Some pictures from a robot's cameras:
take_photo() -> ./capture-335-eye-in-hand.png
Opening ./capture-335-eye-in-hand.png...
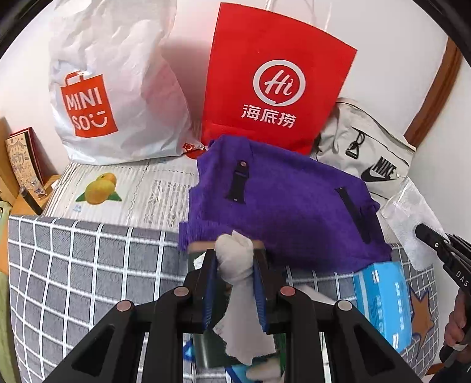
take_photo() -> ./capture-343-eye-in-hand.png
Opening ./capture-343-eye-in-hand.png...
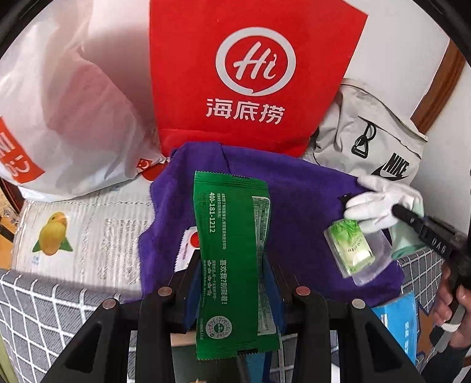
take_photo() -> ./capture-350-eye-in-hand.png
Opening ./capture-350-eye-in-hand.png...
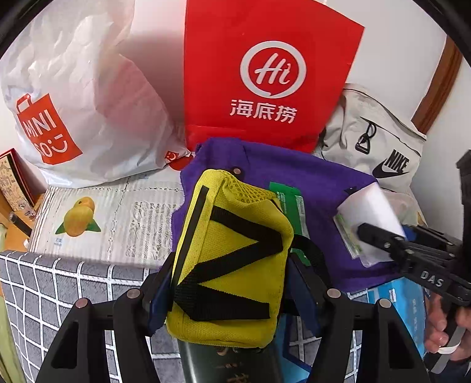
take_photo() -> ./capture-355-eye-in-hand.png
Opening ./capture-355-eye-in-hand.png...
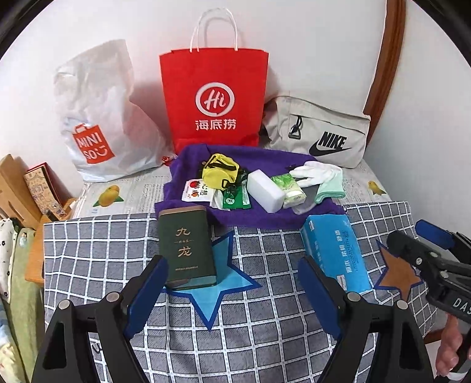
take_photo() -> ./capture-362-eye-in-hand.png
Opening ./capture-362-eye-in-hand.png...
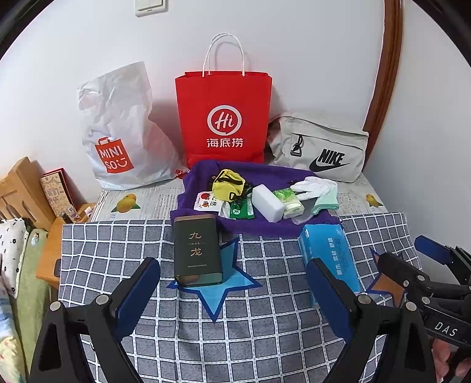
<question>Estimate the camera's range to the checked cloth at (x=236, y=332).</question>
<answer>about 24.8 cm</answer>
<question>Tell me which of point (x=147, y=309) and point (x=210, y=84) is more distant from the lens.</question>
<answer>point (x=210, y=84)</answer>
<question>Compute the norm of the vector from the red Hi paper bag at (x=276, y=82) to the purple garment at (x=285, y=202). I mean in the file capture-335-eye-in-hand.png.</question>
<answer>about 20.1 cm</answer>
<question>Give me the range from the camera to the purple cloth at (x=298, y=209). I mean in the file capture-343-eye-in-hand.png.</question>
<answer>about 25.8 cm</answer>
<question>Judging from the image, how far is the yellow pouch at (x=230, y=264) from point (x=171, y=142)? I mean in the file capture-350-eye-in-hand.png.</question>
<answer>about 24.6 cm</answer>
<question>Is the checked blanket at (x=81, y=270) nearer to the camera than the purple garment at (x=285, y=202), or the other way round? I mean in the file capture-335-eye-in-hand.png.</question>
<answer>the checked blanket</answer>
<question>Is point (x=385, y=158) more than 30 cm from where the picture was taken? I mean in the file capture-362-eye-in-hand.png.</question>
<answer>yes</answer>
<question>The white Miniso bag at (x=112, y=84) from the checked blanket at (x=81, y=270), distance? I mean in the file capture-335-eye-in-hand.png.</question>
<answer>about 22.7 cm</answer>
